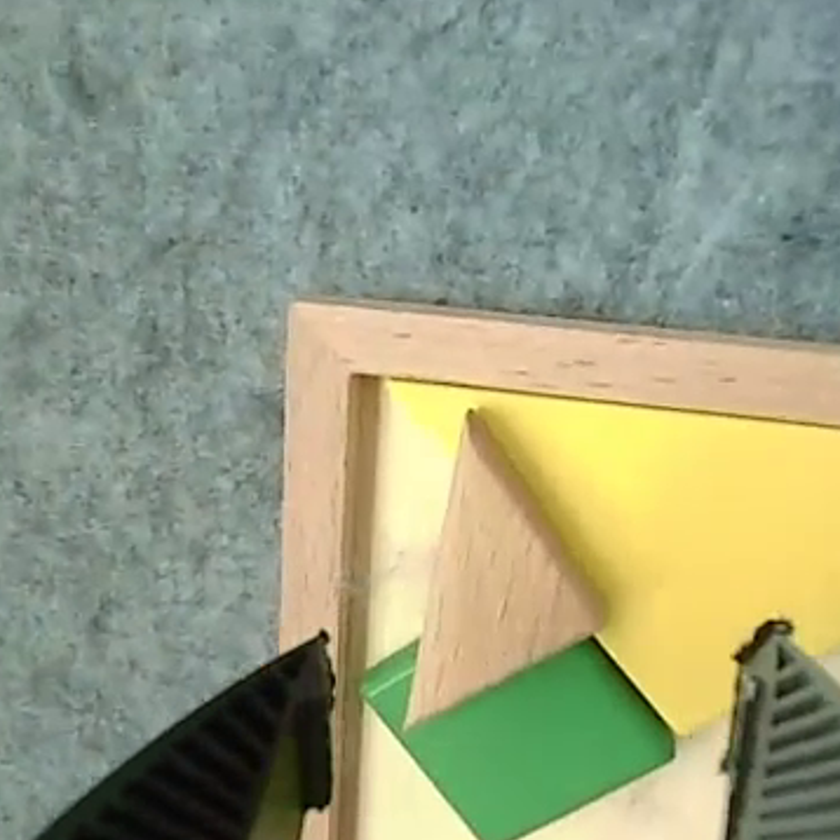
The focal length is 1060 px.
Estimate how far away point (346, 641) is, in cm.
16.8
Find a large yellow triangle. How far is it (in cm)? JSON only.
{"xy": [791, 517], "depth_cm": 14.2}
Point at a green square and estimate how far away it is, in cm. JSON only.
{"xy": [533, 747], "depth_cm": 16.2}
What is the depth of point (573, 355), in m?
0.140
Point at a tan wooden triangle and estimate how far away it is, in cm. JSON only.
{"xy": [498, 587], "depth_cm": 15.3}
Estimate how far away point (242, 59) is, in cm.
14.5
